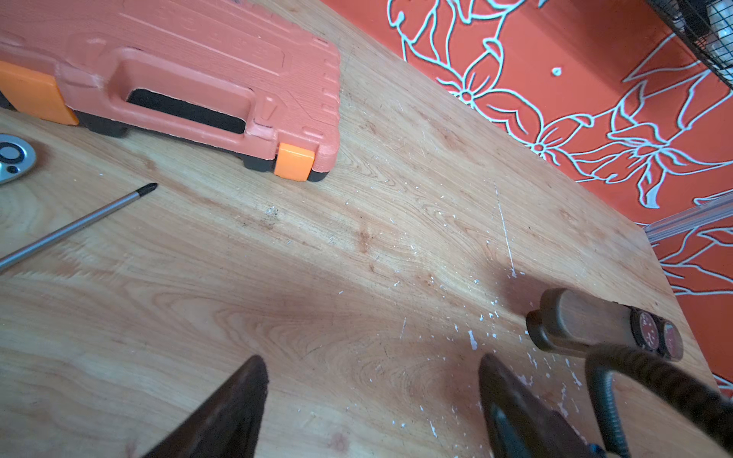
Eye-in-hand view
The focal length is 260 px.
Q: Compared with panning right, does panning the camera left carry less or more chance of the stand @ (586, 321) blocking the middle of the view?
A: less
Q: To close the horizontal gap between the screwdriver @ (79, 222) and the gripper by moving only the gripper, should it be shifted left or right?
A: left
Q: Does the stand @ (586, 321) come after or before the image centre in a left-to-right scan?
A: after
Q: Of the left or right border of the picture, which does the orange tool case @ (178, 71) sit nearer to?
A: left
